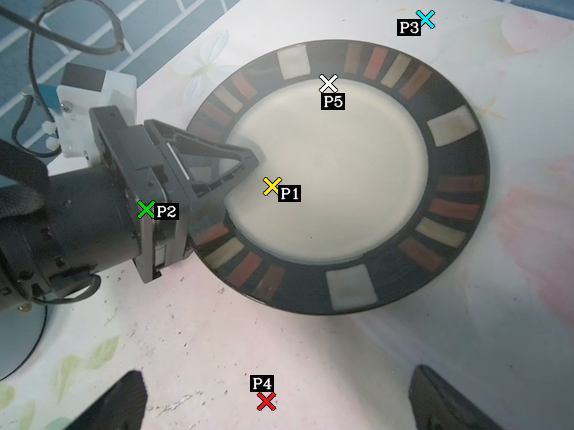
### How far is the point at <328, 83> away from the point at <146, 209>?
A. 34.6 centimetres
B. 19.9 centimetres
B

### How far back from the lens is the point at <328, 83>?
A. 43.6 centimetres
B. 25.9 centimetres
B

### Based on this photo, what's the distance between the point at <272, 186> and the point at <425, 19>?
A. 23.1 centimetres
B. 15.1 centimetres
A

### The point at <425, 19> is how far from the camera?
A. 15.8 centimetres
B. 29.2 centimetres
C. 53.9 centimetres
B

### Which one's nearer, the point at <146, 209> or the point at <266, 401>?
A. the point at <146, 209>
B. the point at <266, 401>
A

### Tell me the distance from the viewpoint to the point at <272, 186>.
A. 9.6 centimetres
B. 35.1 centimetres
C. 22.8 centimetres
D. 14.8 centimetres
C

